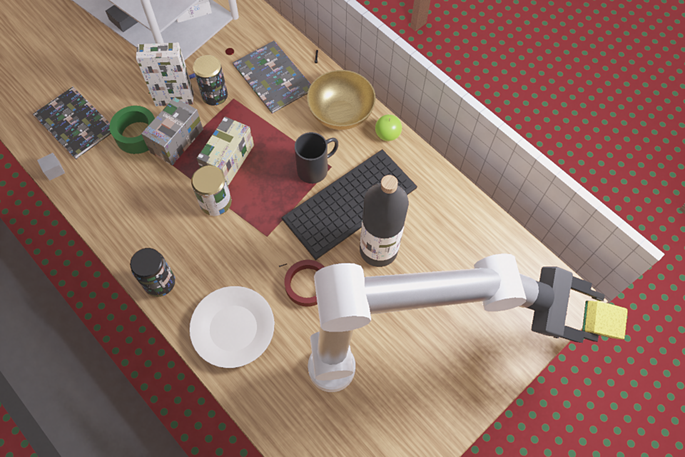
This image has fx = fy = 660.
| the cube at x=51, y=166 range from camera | 5.0 ft |
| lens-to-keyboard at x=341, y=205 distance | 5.0 ft |
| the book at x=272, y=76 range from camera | 5.5 ft |
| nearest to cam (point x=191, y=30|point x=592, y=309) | point x=592, y=309 |
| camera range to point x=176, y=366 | 7.3 ft |
